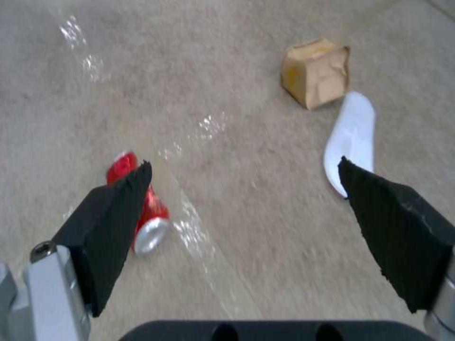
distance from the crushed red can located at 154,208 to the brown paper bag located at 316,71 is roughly 41.8 cm
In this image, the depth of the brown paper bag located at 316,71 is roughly 52.2 cm.
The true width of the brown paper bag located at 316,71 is 16.8 cm.
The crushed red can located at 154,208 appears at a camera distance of 32.7 cm.
